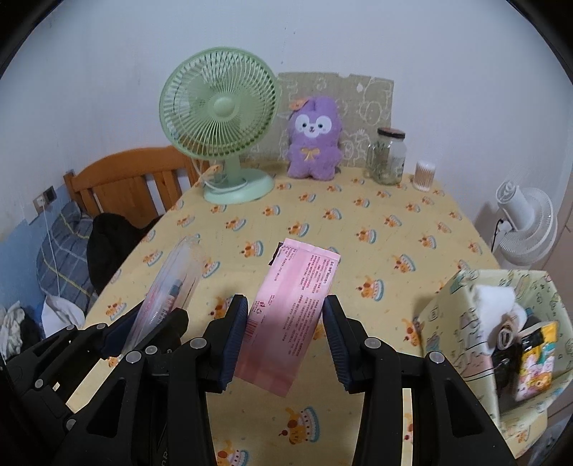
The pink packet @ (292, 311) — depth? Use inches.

Depth: 4.6 in.

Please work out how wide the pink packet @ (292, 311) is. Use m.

About 0.037 m, judging by the image.

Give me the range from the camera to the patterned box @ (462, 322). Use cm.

The depth is 12.7 cm.

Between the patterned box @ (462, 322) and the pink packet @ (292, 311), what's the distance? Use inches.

Roughly 5.6 in in a straight line.

